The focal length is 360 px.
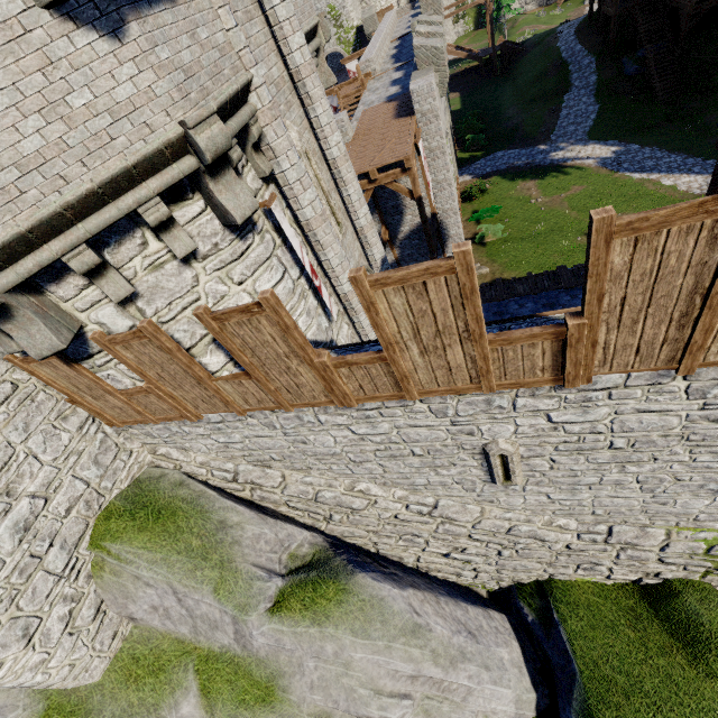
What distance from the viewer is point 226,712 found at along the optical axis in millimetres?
6949

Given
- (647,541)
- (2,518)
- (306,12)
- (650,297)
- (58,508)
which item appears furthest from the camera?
(306,12)

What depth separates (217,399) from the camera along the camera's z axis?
5879 millimetres

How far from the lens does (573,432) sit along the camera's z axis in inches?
205

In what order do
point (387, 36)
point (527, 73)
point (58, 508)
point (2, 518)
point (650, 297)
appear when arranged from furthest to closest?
point (527, 73), point (387, 36), point (58, 508), point (2, 518), point (650, 297)

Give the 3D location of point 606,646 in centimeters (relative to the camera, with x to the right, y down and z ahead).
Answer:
(574, 668, 834)

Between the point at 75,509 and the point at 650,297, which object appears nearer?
the point at 650,297

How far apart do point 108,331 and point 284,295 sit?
2.85 m

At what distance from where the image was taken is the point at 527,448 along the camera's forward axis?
5723mm

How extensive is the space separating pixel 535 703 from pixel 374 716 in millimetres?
4430

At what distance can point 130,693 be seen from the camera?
6.78m

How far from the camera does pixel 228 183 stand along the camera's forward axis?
5.14 m

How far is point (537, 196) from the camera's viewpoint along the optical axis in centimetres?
2552

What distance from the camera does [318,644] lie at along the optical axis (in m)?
7.02

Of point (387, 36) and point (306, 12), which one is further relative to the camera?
point (387, 36)

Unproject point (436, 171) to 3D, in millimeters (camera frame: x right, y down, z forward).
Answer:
(3668, -8841, 16891)

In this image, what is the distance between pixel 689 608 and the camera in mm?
8109

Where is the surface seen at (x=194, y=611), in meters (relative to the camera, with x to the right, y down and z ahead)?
(-3.18, 4.89, 6.94)

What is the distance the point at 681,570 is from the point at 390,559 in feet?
22.3

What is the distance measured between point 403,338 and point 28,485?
6734 mm

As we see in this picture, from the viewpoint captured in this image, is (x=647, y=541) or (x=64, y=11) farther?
(x=647, y=541)

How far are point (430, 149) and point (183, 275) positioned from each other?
14.7 m

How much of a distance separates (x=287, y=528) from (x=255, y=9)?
426 inches
